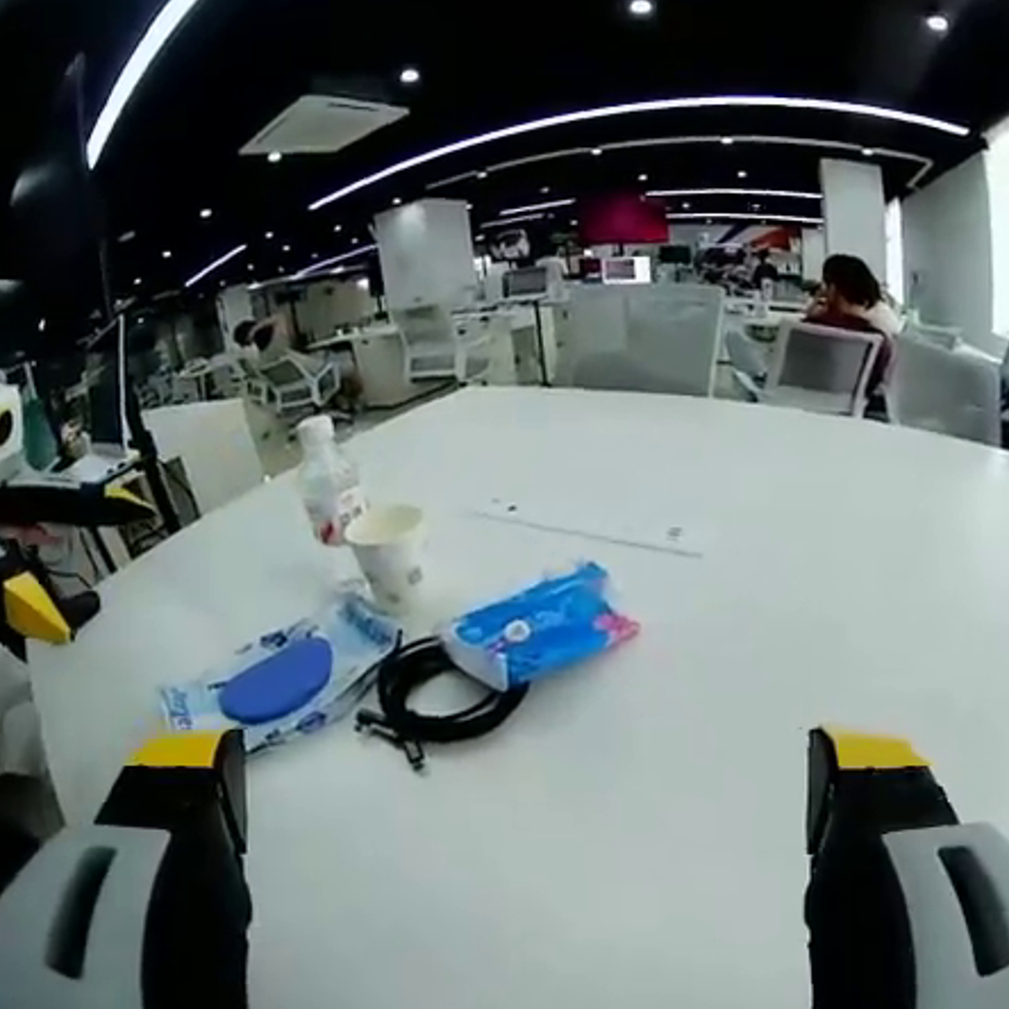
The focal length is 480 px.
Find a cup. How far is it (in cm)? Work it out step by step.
Location: (387, 535)
Edges: (357, 559), (423, 559)
Apparent size = 423 - 357 = 66 px
Real size ≈ 5.8 cm
Depth = focal length × real size / apparent size = 480 × 5.8 / 66 = 42.2 cm
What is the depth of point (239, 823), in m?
0.07
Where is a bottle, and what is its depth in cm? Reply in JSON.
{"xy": [330, 489], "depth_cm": 41.5}
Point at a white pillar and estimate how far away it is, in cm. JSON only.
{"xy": [851, 187], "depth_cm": 345.1}
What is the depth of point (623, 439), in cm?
79.1
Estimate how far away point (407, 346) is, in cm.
352.5
